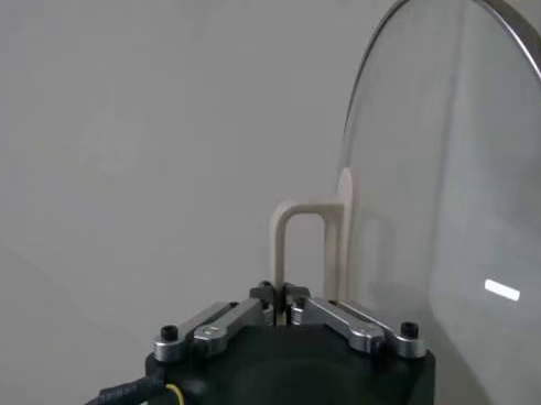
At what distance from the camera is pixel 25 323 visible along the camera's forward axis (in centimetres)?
64.4

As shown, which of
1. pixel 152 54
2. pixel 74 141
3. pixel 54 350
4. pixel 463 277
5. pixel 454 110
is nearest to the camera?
pixel 463 277

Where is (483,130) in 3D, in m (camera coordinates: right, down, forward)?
(0.234, -0.079, 0.404)

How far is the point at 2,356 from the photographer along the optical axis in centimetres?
66.1

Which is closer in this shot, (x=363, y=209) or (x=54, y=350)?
(x=363, y=209)

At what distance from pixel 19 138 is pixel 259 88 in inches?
16.11

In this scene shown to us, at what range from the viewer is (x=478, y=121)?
0.42 metres

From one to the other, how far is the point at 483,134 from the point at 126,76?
489 mm

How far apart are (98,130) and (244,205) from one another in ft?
0.85

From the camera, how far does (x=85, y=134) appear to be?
0.57m

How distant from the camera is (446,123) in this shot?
0.51 metres

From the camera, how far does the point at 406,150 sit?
20.49 inches

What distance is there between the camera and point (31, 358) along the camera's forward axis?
65.7 cm

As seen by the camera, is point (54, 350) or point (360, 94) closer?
point (360, 94)

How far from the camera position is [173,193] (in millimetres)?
571

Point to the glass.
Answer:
[454, 221]

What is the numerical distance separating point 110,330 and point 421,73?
2.131ft

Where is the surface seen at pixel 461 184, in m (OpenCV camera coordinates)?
(0.236, -0.022, 0.455)
